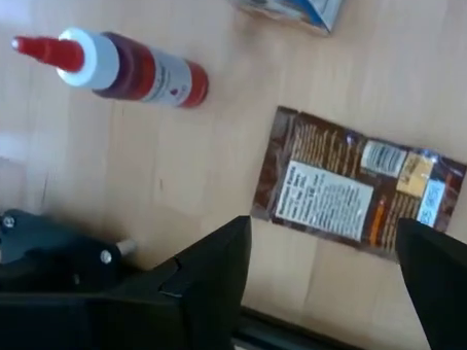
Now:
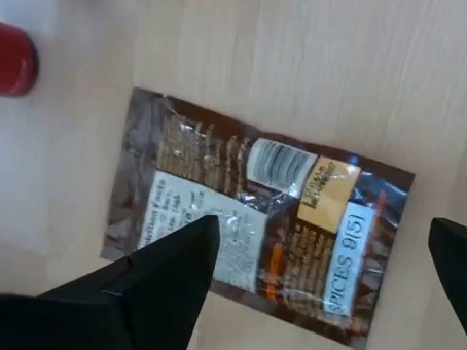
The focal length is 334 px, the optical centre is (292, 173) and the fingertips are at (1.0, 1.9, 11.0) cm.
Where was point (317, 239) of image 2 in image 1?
[409, 201]
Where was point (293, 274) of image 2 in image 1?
[391, 223]
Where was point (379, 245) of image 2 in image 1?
[447, 204]
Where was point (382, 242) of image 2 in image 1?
[449, 203]
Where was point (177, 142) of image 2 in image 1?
[308, 142]
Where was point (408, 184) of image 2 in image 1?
[464, 171]
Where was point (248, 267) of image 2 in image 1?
[358, 220]
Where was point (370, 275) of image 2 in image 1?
[441, 222]
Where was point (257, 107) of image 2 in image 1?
[363, 122]
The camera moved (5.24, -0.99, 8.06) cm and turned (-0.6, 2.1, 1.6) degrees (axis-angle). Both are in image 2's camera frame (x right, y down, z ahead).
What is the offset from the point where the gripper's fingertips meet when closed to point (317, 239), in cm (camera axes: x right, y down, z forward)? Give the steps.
Same point in image 1: (409, 201)
Lens distortion: small
Corrected for the turn = (409, 201) rotated by (0.6, -2.1, -1.6) degrees = (396, 194)
Parallax in x = 396 - 317 = 79 px
Pixels from centre = 396 - 292 = 104 px
Depth = (focal length × move right - pixels from centre × move ahead) / parallax = (334 × 5.24 - 104 × 8.06) / 79 = (1750.16 - 838.24) / 79 = 911.92 / 79 = 11.5 cm
Right of the camera = (x - centre x) × depth / focal length = (317 - 292) × 11.5 / 334 = 0.9 cm
Down from the camera = (y - centre y) × depth / focal length = (239 - 173) × 11.5 / 334 = 2.3 cm
Offset = (right, down, depth) - fingertips = (0.9, 2.3, 11.5) - (1.0, 1.9, 11.0) = (-0.1, 0.4, 0.5) cm
Between the fingers? yes
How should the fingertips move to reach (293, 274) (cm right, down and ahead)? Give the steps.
Same point in image 1: (391, 223)
Lens distortion: small
Corrected for the turn = (391, 223) rotated by (0.6, -2.1, -1.6) degrees = (379, 216)
Parallax in x = 379 - 293 = 86 px
Pixels from centre = 379 - 292 = 87 px
Depth = (focal length × move right - pixels from centre × move ahead) / parallax = (334 × 5.24 - 87 × 8.06) / 86 = (1750.16 - 701.22) / 86 = 1048.94 / 86 = 12.2 cm
Right of the camera = (x - centre x) × depth / focal length = (293 - 292) × 12.2 / 334 = 0.0 cm
Down from the camera = (y - centre y) × depth / focal length = (274 - 173) × 12.2 / 334 = 3.7 cm
Offset = (right, down, depth) - fingertips = (0.0, 3.7, 12.2) - (1.0, 1.9, 11.0) = (-1.0, 1.8, 1.2) cm
Between the fingers? no
